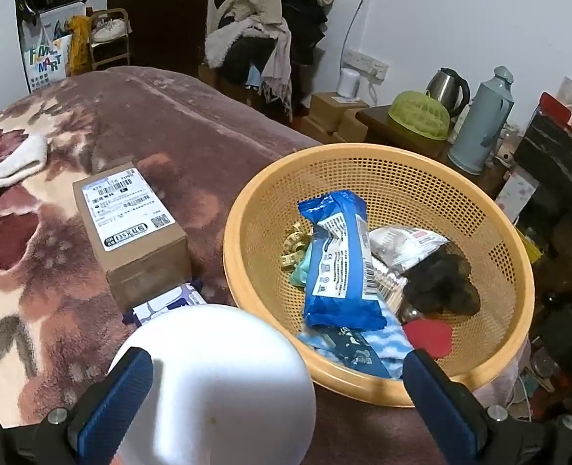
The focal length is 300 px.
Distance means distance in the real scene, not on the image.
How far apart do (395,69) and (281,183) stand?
134.5cm

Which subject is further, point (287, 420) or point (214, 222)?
point (214, 222)

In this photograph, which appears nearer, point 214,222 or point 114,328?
point 114,328

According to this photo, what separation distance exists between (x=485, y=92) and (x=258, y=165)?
0.729 meters

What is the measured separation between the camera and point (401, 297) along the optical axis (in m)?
0.271

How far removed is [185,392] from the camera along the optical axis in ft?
0.348

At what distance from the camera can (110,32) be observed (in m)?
1.141

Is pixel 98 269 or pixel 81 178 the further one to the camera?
pixel 81 178

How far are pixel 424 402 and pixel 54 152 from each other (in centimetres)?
63.8

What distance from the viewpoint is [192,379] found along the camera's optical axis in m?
0.110

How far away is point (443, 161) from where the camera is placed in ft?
2.740

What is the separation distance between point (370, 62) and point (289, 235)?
1416 mm

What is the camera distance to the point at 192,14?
1856mm

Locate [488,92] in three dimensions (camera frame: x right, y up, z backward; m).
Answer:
(0.573, 0.419, -0.656)

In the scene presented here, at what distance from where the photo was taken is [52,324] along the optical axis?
23.9cm

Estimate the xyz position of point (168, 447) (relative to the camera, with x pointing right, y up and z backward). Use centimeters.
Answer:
(-4.7, -8.4, -9.1)

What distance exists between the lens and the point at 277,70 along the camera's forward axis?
52.17 inches

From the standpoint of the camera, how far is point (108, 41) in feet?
3.780

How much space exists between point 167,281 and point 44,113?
74.2 centimetres

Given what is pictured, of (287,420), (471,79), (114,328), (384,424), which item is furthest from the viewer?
(471,79)

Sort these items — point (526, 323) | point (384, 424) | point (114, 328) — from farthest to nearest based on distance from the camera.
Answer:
point (114, 328) > point (384, 424) > point (526, 323)

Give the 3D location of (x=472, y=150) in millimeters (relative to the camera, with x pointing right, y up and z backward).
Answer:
(568, 268, -778)

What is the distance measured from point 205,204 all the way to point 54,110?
2.043 ft
